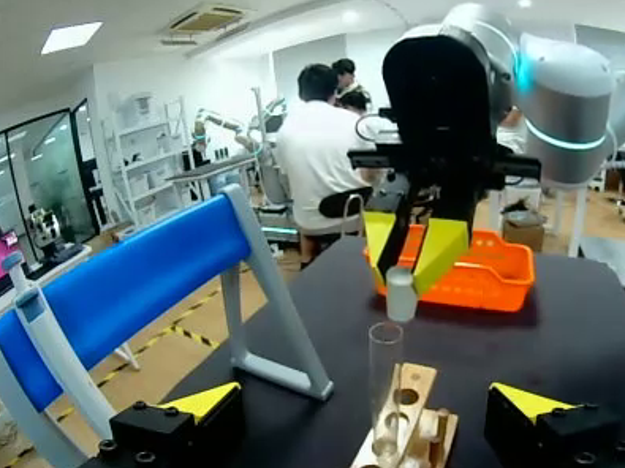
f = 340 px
The stopper @ (399, 294) to the spot at pixel (575, 236), how far?
Answer:
around 75.2 inches
Where along the depth axis is the spot at pixel (579, 271), counting from the camera?
Answer:
around 21.2 inches
what is distance of the stopper @ (399, 294) to the camera
Answer:
around 6.6 inches
How far does the camera sit from the spot at pixel (347, 113)?
Answer:
around 63.5 inches
Farther one, the spot at pixel (217, 45) or the spot at pixel (484, 236)?
Answer:
the spot at pixel (217, 45)
distance camera the spot at pixel (575, 236)
Answer:
around 57.5 inches
